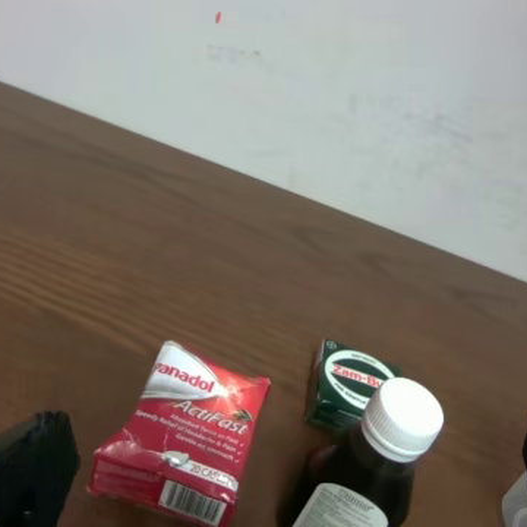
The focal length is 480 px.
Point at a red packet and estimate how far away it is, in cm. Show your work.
Pixel: (189, 431)
Endpoints: (130, 417), (250, 451)
Apparent span = √((250 - 130)² + (451 - 417)²) = 125 px
Real span ≈ 6.3 cm
Depth = focal length · real span / apparent span = 480 · 6.3 / 125 = 24.2 cm
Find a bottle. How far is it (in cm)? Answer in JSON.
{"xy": [381, 454], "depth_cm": 19.5}
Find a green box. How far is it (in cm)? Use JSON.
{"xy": [352, 384], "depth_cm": 32.6}
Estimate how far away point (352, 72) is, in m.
0.55
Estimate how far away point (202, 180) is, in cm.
57.5
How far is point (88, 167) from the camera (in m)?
0.51
